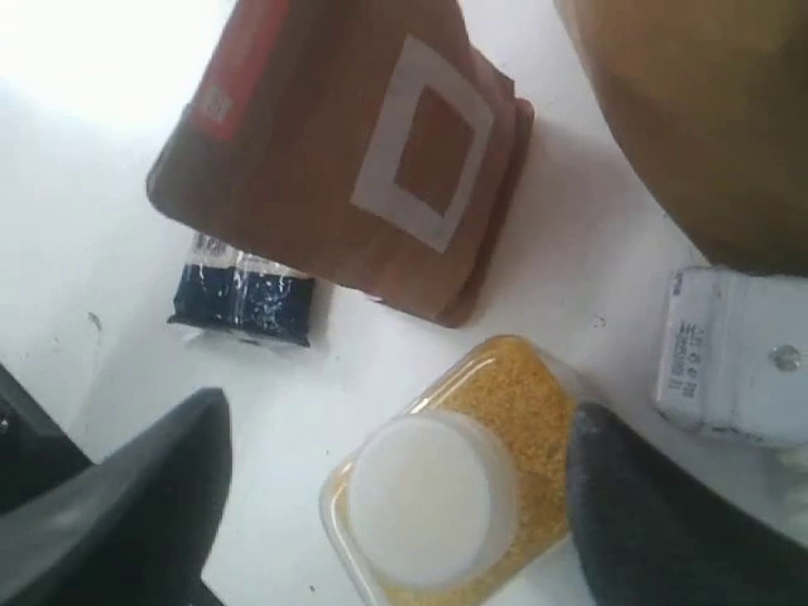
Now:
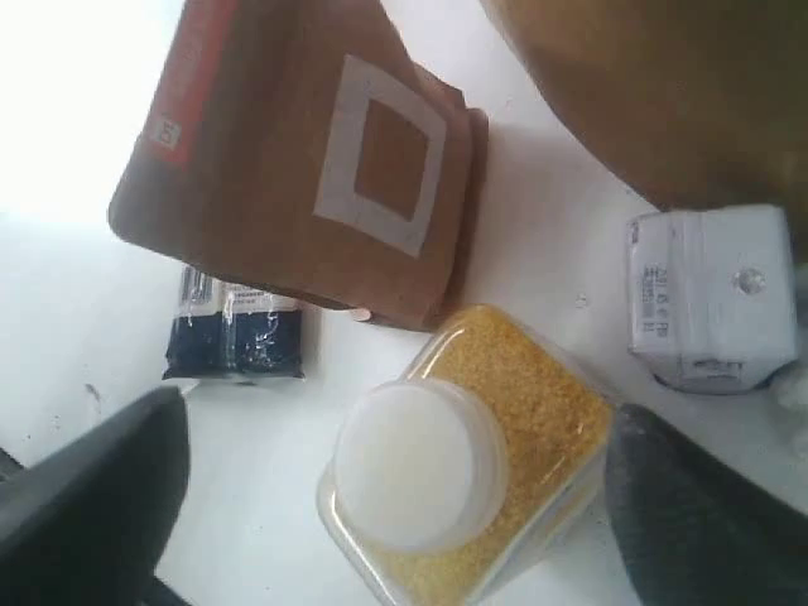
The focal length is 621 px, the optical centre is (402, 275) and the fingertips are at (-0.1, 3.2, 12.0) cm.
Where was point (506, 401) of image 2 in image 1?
[524, 442]
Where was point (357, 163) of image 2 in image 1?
[401, 152]
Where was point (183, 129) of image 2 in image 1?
[234, 103]
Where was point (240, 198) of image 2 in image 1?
[280, 179]
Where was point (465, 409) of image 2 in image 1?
[487, 458]
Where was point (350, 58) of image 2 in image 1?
[410, 39]
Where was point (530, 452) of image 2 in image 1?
[540, 496]
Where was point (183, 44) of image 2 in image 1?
[244, 13]
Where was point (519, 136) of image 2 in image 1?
[564, 136]
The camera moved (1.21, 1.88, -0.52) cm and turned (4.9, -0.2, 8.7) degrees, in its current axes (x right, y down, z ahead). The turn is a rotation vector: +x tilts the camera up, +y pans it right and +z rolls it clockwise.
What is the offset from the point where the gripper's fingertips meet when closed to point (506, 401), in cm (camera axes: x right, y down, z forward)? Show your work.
In image 1: (524, 442)
Lens distortion: small
Corrected for the turn = (524, 442) rotated by (-4.9, 0.2, -8.7) degrees = (558, 479)
Disparity in y = 479 − 401 = 78 px
Pixels from centre = 479 − 275 = 204 px
Depth = (focal length × move down − pixels from centre × move ahead) ÷ disparity = (621 × 1.88 − 204 × (-0.52)) ÷ 78 = (1167.48 − (-106.08)) ÷ 78 = 1273.56 ÷ 78 = 16.3 cm
Right of the camera = (x − centre x) × depth ÷ focal length = (506 − 402) × 16.3 ÷ 621 = 2.7 cm
Down from the camera = (y − centre y) × depth ÷ focal length = (401 − 275) × 16.3 ÷ 621 = 3.3 cm
Offset = (right, down, depth) − fingertips = (2.7, 3.3, 16.3) − (-0.1, 3.2, 12.0) = (2.8, 0.1, 4.3) cm
Between the fingers? no
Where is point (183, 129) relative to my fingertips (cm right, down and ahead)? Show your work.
In image 1: (234, 103)
Lens distortion: small
Corrected for the turn = (234, 103) rotated by (-4.9, 0.2, -8.7) degrees = (220, 185)
Disparity in y = 185 − 129 = 56 px
Pixels from centre = 185 − 275 = -90 px
Depth = (focal length × move down − pixels from centre × move ahead) ÷ disparity = (621 × 1.88 − (-90) × (-0.52)) ÷ 56 = (1167.48 − 46.8) ÷ 56 = 1120.68 ÷ 56 = 20.0 cm
Right of the camera = (x − centre x) × depth ÷ focal length = (183 − 402) × 20.0 ÷ 621 = -7.1 cm
Down from the camera = (y − centre y) × depth ÷ focal length = (129 − 275) × 20.0 ÷ 621 = -4.7 cm
Offset = (right, down, depth) − fingertips = (-7.1, -4.7, 20.0) − (-0.1, 3.2, 12.0) = (-7.0, -7.9, 8.0) cm
Between the fingers? no
